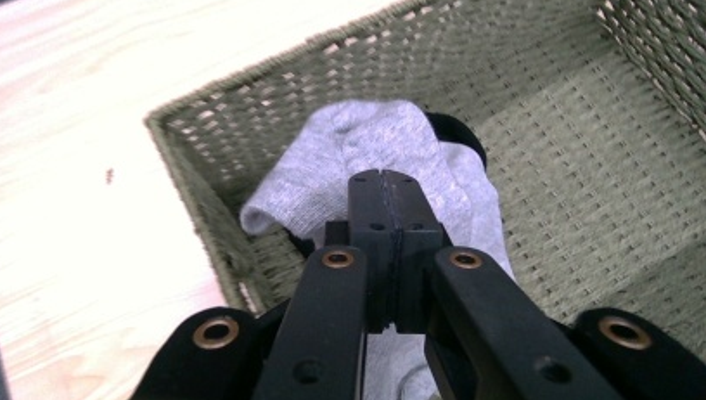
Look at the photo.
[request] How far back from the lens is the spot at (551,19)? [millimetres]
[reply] 318 millimetres.
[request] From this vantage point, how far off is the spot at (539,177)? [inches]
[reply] 11.9 inches.
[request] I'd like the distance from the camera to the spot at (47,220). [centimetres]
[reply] 29.5 centimetres.
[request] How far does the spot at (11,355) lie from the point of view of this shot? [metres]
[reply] 0.265 metres.
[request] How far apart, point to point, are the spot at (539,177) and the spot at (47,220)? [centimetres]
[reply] 39.3 centimetres.
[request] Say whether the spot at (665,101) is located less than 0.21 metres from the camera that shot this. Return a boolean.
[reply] False
